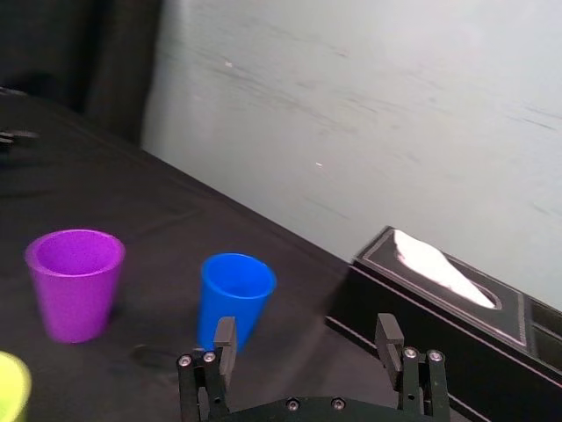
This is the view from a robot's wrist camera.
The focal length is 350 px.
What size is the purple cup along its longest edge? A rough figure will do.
About 10 centimeters.
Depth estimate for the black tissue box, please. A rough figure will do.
About 35 centimeters.
